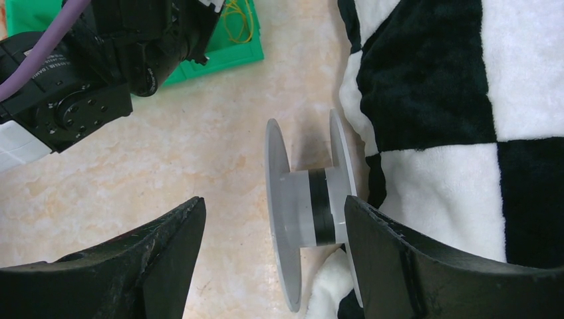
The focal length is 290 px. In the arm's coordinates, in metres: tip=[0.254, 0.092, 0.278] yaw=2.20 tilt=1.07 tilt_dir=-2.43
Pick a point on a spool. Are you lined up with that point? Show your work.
Spool: pixel (306, 193)
Going straight down, the gripper lands at: (295, 209)
Offset right in the picture ≈ 0.010 m
Offset up in the picture ≈ 0.015 m
Picture right, in the arm's axes = (cos(yaw), sin(yaw)) = (cos(2.20), sin(2.20)) = (-0.589, 0.808)
Picture up, in the arm's axes = (-sin(yaw), cos(yaw)) = (-0.808, -0.589)
Move = offset right × picture right + offset up × picture up = 0.010 × (-0.589, 0.808) + 0.015 × (-0.808, -0.589) = (-0.018, -0.001) m
New position = tip + move = (0.254, 0.092) + (-0.018, -0.001) = (0.236, 0.091) m
Distance to move = √((-0.018)² + (-0.001)²) = 0.018 m
Lined up (within 0.02 m)? 0.018 < 0.02, so yes
